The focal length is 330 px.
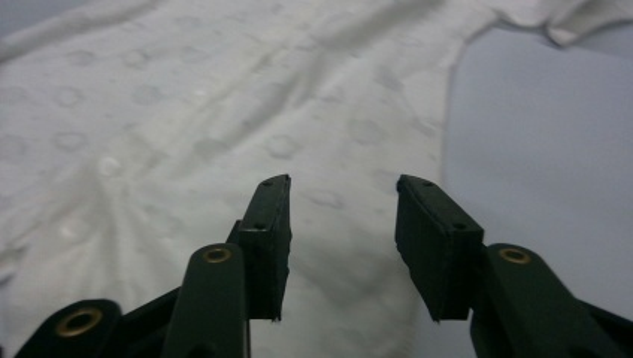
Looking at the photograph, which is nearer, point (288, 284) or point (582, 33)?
point (288, 284)

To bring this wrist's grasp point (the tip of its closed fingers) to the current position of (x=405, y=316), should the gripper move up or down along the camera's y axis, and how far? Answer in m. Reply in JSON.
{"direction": "down", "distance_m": 0.044}

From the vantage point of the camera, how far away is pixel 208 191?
14.4 centimetres

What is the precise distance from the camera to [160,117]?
16.6 centimetres

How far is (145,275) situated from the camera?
4.95 inches

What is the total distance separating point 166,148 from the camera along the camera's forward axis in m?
0.156

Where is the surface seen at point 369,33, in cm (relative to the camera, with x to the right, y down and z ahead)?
(3.3, -8.8, 19.6)

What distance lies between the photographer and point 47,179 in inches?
5.84

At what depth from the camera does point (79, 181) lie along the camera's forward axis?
148 millimetres

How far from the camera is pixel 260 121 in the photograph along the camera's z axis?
0.163 m

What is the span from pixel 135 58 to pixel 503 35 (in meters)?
0.222

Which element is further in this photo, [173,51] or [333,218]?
[173,51]

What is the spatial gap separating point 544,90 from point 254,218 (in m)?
0.179

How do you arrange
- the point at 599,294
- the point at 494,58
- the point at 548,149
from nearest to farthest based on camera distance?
the point at 599,294, the point at 548,149, the point at 494,58

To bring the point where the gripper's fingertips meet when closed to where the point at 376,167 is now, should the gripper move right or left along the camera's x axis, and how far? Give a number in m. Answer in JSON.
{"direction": "right", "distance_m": 0.020}

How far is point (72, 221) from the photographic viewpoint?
0.453ft

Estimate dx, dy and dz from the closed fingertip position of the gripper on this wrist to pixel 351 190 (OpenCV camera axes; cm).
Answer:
(0.7, -0.1, 3.2)

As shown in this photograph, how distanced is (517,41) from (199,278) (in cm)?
22.3

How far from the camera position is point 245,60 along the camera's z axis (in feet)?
0.607

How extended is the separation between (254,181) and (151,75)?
9.4 cm

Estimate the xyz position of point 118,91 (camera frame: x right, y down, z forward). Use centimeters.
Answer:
(-10.7, -4.7, 17.5)

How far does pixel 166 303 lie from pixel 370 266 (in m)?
0.082

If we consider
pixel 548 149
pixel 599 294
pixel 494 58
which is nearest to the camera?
pixel 599 294

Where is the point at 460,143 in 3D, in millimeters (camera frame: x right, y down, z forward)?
(71, -17, 157)

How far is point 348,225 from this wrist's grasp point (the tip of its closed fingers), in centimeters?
2.8

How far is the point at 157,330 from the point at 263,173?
0.093 metres

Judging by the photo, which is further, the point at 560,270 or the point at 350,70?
the point at 350,70
